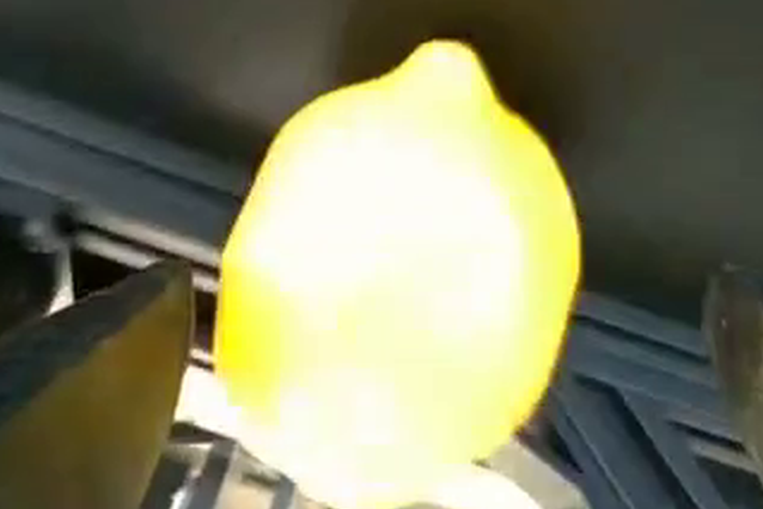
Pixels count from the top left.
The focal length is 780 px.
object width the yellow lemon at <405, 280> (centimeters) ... 5.6
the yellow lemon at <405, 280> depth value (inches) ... 4.1
